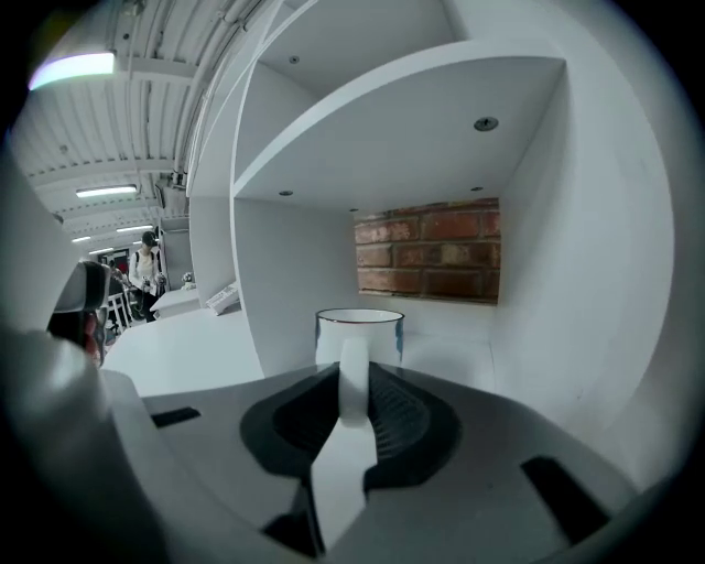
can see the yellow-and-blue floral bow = no
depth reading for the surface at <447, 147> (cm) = 9.1
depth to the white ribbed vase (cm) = not in view
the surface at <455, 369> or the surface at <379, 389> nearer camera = surface at <379, 389>
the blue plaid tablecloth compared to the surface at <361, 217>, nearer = not in the image
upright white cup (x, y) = <361, 329>
